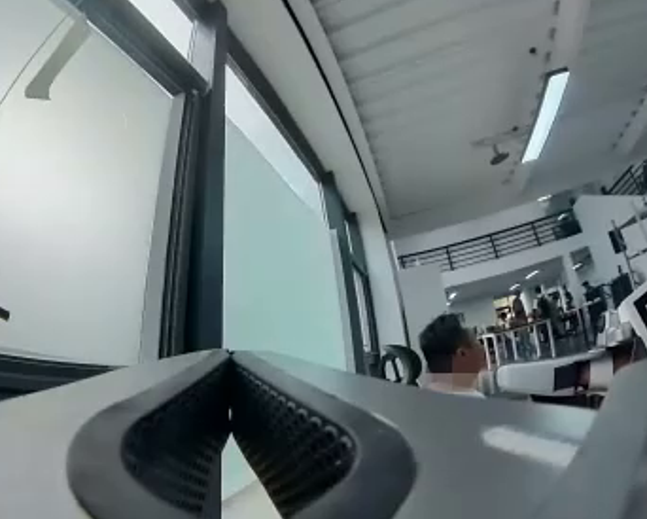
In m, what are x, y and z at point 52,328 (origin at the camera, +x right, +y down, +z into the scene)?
(-0.386, 0.125, 0.300)

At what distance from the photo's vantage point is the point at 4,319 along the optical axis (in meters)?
0.216

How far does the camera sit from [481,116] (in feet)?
8.339

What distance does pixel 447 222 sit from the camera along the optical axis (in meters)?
4.377

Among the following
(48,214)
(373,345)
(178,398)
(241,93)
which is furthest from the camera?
(373,345)

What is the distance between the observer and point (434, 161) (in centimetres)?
317.3

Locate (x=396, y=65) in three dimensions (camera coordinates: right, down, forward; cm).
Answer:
(61.1, -134.8, 185.8)

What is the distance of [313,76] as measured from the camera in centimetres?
152.8

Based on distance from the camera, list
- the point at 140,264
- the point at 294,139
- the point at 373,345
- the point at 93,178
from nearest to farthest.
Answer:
the point at 93,178 → the point at 140,264 → the point at 294,139 → the point at 373,345

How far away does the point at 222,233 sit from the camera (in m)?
0.619

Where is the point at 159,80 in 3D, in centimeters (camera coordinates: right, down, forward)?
(-42.3, -49.4, 59.5)

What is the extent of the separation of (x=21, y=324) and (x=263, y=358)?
415 mm

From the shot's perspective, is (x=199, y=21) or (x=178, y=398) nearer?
(x=178, y=398)

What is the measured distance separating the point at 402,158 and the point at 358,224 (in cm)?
90.5

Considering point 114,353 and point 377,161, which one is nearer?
point 114,353

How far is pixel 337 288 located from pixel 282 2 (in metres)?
1.824

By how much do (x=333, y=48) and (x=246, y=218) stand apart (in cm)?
144.1

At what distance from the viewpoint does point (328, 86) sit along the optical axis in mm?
1669

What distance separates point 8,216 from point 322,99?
6.033ft

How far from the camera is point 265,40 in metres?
1.213

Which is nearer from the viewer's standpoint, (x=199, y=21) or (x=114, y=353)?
(x=114, y=353)

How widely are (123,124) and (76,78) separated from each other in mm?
149

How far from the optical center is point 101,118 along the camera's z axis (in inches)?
16.37
